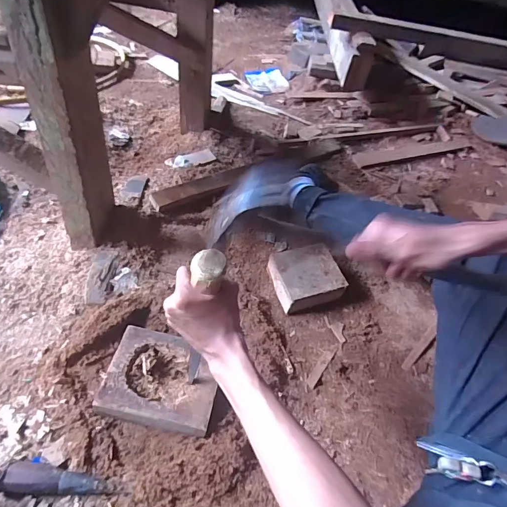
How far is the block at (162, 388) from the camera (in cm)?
61.5
